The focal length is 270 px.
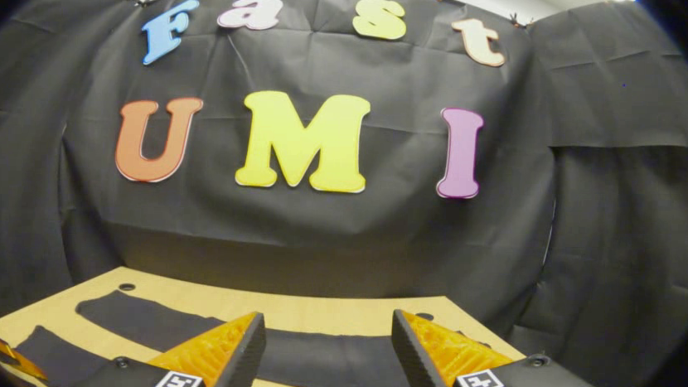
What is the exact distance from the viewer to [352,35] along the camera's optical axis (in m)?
0.77

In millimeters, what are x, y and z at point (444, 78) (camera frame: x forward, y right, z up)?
(794, 352, 454)

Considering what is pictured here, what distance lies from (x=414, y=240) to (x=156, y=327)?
29.62 inches

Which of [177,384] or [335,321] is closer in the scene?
[177,384]

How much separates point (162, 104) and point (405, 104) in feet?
2.53

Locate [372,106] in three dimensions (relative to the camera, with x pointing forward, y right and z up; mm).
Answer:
(753, 88, 296)

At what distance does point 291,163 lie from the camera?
0.72 meters

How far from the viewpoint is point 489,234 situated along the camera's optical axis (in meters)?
0.82

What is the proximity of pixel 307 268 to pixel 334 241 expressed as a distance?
132mm

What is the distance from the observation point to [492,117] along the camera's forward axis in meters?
0.79

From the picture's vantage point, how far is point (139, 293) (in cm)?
53.9

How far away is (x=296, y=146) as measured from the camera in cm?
71.8

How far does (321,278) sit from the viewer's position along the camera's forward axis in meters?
0.77

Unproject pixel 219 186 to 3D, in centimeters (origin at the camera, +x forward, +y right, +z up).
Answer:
(69.1, -35.1, 2.5)

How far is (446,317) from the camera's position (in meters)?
0.64

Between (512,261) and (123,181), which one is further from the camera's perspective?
(512,261)

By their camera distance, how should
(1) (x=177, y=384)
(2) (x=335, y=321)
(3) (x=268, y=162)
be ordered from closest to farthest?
1. (1) (x=177, y=384)
2. (2) (x=335, y=321)
3. (3) (x=268, y=162)

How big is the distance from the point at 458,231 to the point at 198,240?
817mm

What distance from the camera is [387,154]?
2.453 feet

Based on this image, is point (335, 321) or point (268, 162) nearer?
point (335, 321)

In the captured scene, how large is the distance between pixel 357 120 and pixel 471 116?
38.3cm

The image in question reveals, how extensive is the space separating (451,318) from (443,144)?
1.912 feet

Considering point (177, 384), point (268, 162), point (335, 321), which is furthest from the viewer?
point (268, 162)
